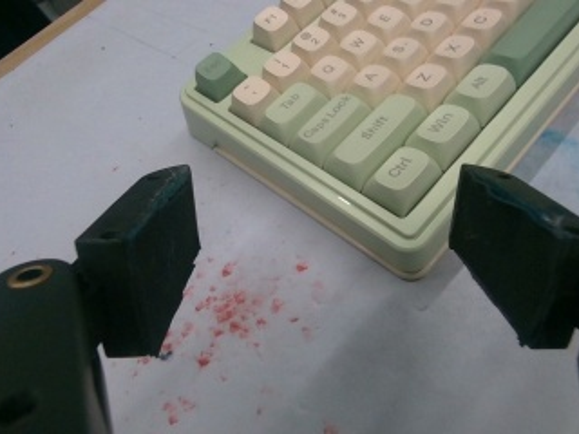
Camera-to-surface at (304, 212) range? Answer: It's about 6.6 inches away.
Give me the range from the camera to the surface at (58, 46). Answer: Estimated at 13.4 inches.
Camera distance of the surface at (225, 149)? Answer: The depth is 7.7 inches.
I wonder if the surface at (348, 246) is further away from the camera than the surface at (87, 239). Write 1 for yes and 0 for no. Answer: 1
